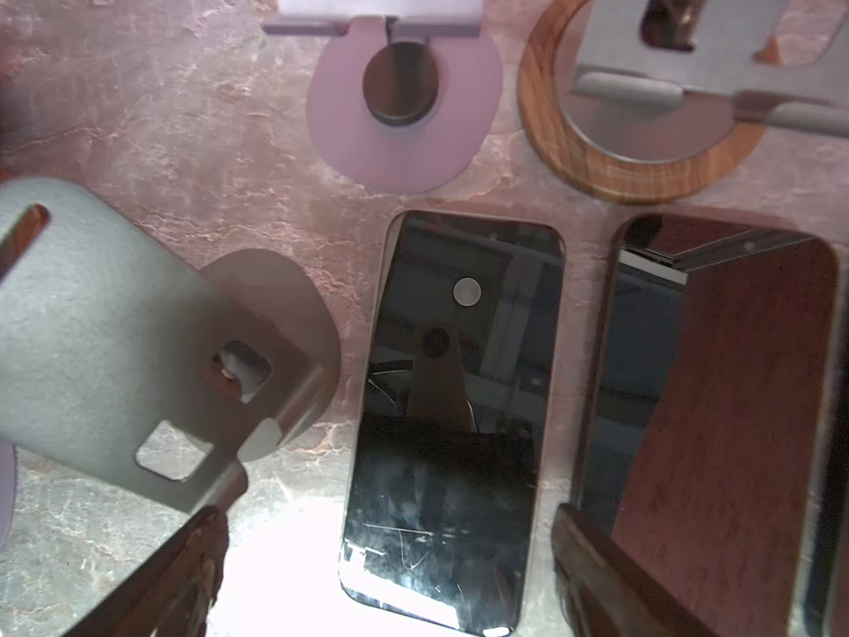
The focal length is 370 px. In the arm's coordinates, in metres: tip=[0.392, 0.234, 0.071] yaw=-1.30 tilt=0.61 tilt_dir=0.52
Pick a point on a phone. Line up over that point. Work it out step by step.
Phone: at (458, 375)
Going straight down, the gripper lands at: (399, 474)
Offset right in the image ≈ 0.023 m
Offset up in the image ≈ 0.035 m
Image right, in the arm's axes = (cos(yaw), sin(yaw)) = (cos(-1.30), sin(-1.30)) = (0.267, -0.964)
Image up, in the arm's axes = (-sin(yaw), cos(yaw)) = (0.964, 0.267)
Move = offset right · image right + offset up · image up = 0.023 · (0.267, -0.964) + 0.035 · (0.964, 0.267) = (0.040, -0.013) m
Target = tip + move = (0.392, 0.234) + (0.040, -0.013) = (0.432, 0.221) m
Distance to move = √(0.040² + (-0.013)²) = 0.042 m
Lined up already (within 0.02 m)? 0.042 ≥ 0.02, so no
